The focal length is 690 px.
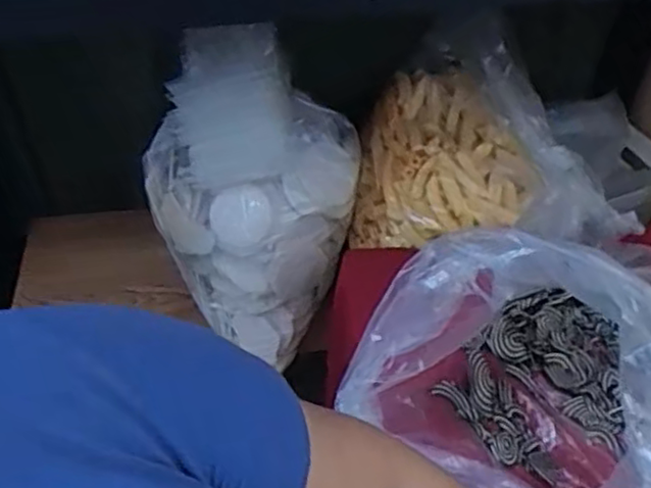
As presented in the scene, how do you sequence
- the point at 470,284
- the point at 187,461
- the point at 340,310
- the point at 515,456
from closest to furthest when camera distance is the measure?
the point at 187,461, the point at 470,284, the point at 515,456, the point at 340,310

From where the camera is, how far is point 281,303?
0.783 meters

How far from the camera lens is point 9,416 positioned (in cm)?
19.6

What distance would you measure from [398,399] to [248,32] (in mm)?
386

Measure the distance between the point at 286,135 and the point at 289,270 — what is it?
0.500 ft

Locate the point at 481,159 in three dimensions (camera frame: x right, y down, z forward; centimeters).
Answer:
(16.8, -9.1, 74.3)

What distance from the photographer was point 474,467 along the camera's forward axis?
1.722ft

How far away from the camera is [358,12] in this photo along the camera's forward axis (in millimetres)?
549

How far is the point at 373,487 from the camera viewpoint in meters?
0.357

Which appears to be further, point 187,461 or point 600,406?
point 600,406

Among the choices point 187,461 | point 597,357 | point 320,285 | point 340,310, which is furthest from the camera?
point 320,285

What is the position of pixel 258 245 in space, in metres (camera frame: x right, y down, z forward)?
(-0.070, 0.002, 0.722)

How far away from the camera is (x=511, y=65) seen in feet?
2.497

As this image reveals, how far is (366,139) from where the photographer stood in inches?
33.20

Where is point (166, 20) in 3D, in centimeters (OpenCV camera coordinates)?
(-12.8, -18.0, 55.7)

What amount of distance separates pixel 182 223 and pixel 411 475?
442 millimetres

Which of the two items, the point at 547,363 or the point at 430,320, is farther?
the point at 547,363

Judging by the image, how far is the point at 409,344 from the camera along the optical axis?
0.527 meters

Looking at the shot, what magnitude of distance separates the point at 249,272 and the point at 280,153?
141 mm

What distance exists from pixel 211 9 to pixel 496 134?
0.366m

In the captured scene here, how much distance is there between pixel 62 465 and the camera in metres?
0.198

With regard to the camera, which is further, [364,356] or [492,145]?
[492,145]

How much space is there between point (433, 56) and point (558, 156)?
216 mm
